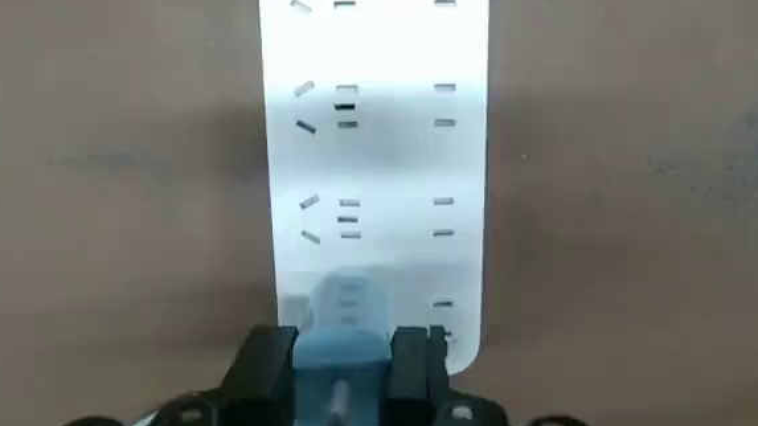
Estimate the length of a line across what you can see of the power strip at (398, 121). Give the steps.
True span ≈ 7.8 cm
Edge pixels: (266, 121), (486, 121)
Apparent span = 486 - 266 = 220 px
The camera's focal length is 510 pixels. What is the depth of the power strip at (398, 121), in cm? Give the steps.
Distance = focal length × true span / apparent span = 510 × 7.8 / 220 = 18.1 cm
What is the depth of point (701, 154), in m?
0.211
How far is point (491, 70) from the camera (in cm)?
20.1
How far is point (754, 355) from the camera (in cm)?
23.3
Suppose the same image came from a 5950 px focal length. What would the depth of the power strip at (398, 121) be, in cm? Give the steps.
Distance = focal length × true span / apparent span = 5950 × 7.8 / 220 = 211.0 cm
